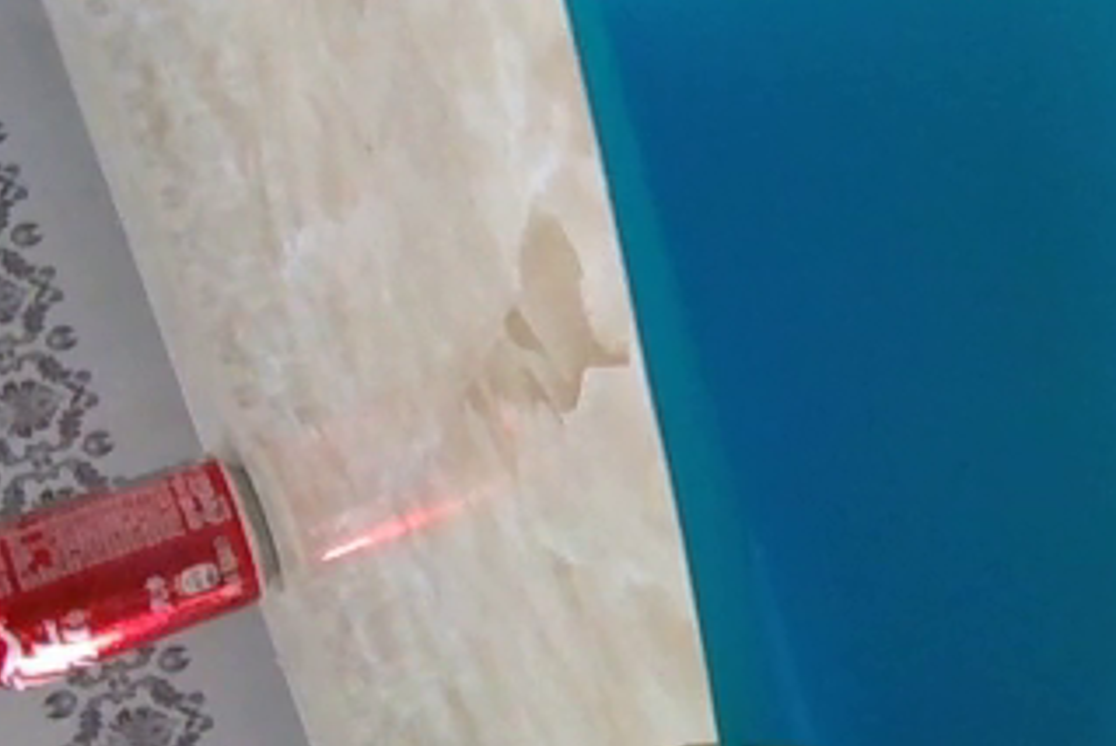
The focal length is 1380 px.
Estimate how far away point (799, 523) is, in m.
0.136
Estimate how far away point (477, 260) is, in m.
0.235
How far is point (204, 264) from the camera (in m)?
0.493
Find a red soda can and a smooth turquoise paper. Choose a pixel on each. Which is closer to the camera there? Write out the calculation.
Red soda can: at (71, 583), depth ~ 52.0 cm
Smooth turquoise paper: at (904, 106), depth ~ 11.5 cm
Comparison: 11.5 < 52.0
Closer to the camera: smooth turquoise paper
